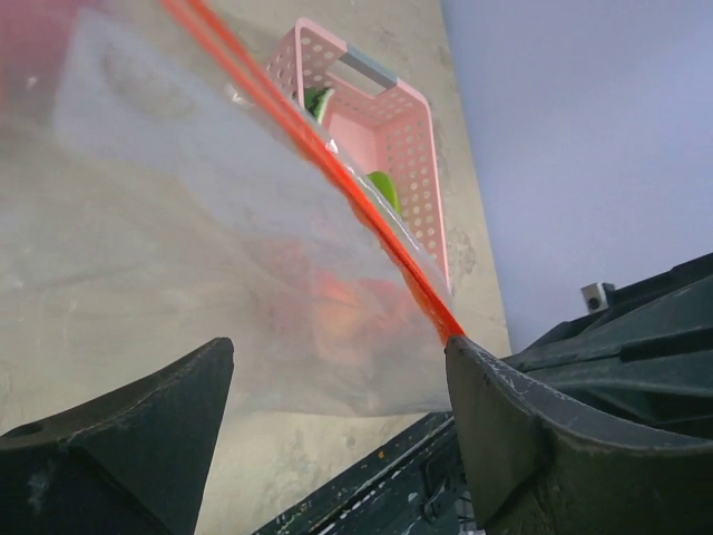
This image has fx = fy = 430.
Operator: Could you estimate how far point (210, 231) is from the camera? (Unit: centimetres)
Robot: Approximately 35.4 cm.
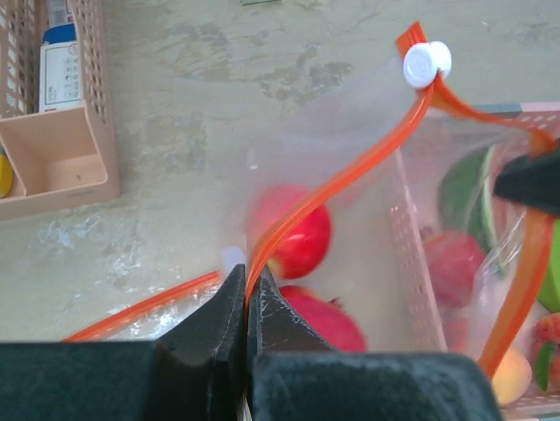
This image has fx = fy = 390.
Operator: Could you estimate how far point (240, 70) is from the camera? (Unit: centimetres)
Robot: Approximately 50.3 cm.
